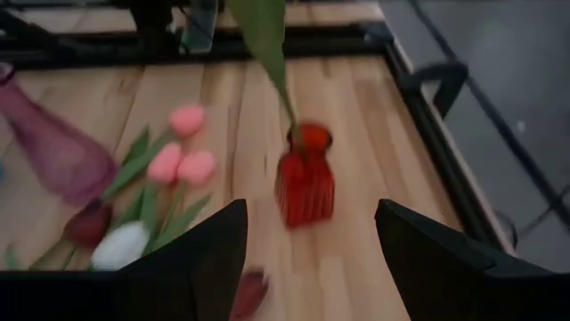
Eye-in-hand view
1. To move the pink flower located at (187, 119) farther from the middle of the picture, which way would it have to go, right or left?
left
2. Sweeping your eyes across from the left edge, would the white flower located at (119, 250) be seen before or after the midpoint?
before
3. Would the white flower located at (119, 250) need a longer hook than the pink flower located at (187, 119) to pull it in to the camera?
no
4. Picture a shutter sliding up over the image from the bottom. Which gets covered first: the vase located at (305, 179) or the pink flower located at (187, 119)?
the vase
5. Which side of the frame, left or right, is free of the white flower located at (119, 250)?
right
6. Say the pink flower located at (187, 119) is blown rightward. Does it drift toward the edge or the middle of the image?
the middle
